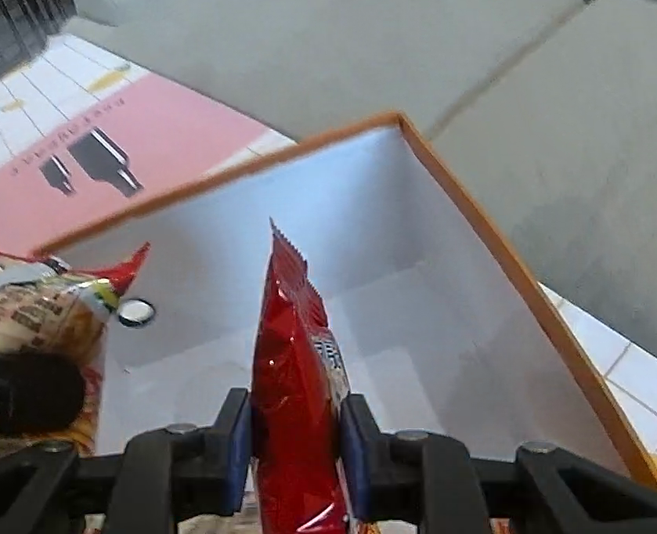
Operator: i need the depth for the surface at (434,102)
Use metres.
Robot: 0.50 m
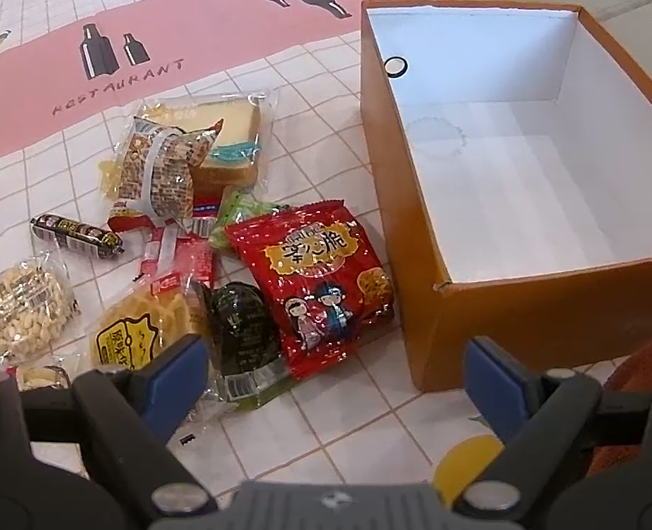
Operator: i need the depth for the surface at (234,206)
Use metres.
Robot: 0.38 m
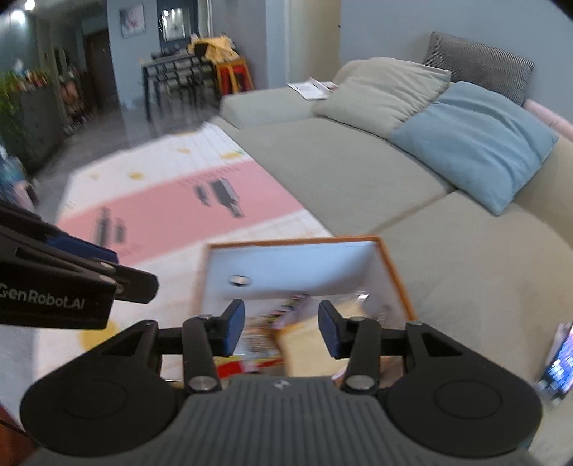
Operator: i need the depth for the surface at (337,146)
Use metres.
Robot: 0.79 m
